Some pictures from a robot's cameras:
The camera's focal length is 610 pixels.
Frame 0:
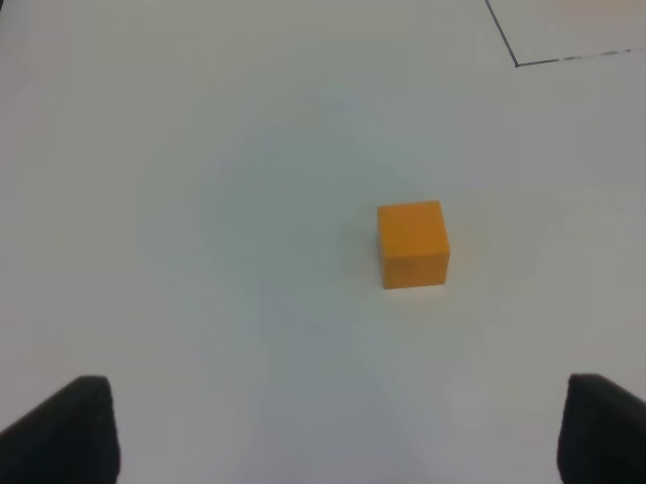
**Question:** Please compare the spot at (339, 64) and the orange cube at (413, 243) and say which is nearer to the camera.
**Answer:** orange cube at (413, 243)

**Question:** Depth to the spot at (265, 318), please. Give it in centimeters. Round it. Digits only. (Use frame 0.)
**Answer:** 38

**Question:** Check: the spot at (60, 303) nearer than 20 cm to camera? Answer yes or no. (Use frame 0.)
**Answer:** No.

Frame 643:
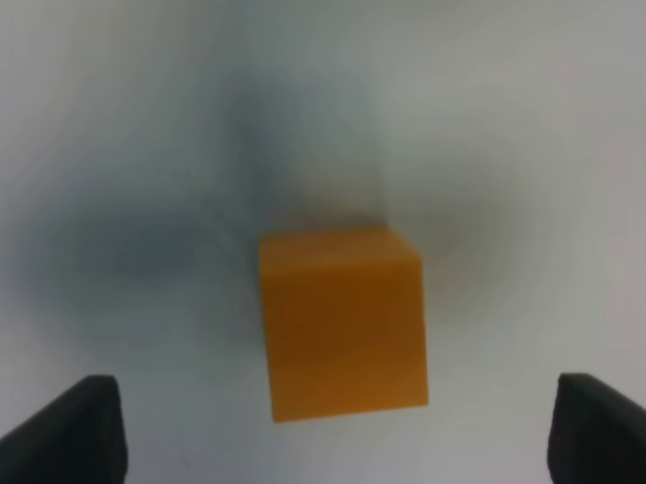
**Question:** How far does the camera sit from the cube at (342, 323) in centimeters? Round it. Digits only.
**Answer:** 16

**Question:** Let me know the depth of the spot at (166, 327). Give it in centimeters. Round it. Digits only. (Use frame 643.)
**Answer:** 19

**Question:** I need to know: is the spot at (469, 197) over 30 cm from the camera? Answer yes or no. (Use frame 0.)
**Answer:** Yes.

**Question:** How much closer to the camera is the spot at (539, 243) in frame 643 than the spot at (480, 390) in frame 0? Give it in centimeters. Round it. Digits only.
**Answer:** 15

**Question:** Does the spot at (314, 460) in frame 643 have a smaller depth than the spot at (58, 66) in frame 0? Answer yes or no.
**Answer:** Yes.

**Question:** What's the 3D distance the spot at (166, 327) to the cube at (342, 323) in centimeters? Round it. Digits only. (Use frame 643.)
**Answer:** 6

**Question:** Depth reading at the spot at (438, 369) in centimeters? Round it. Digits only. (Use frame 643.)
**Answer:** 20

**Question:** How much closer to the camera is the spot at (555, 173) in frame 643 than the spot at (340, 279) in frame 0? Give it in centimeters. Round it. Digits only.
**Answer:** 20

